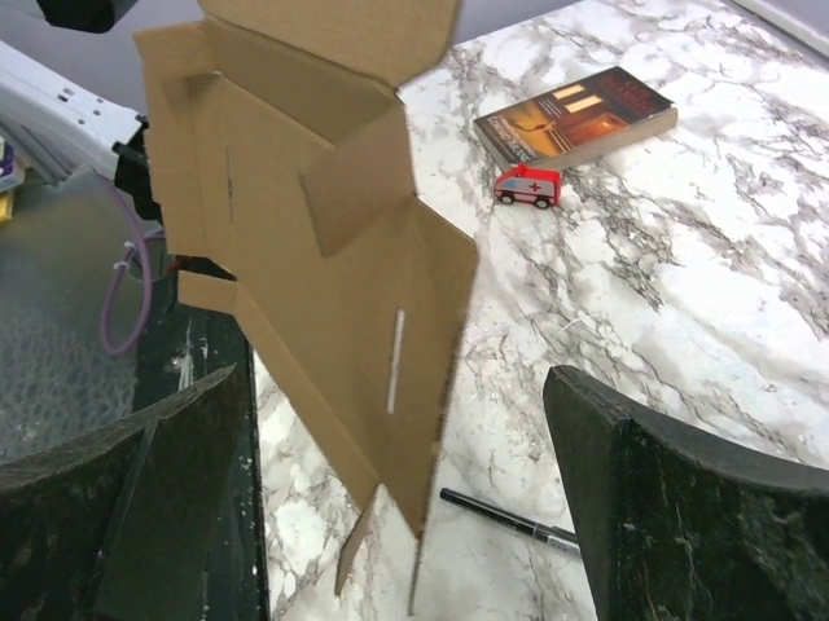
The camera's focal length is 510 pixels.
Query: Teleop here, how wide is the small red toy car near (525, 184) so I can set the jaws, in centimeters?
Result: 3.7 centimeters
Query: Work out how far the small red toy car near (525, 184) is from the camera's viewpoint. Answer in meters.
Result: 0.533 meters
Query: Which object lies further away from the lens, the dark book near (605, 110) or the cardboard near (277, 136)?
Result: the dark book
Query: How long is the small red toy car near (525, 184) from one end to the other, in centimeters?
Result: 6.8 centimeters
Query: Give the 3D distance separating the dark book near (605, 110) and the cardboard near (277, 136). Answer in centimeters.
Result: 48.5 centimeters
